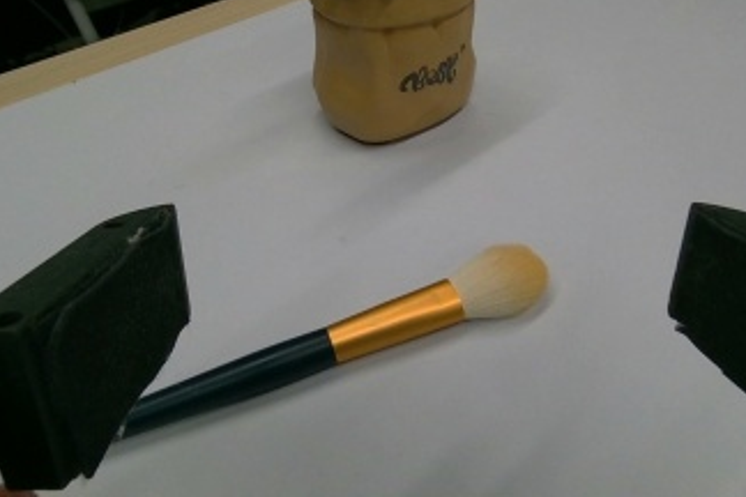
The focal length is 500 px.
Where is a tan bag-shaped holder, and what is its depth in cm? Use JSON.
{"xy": [399, 54], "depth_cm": 21.8}
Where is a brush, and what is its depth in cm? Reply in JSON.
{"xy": [367, 334], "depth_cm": 16.4}
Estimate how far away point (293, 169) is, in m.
0.237
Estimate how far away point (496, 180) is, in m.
0.224
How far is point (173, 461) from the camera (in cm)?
14.3
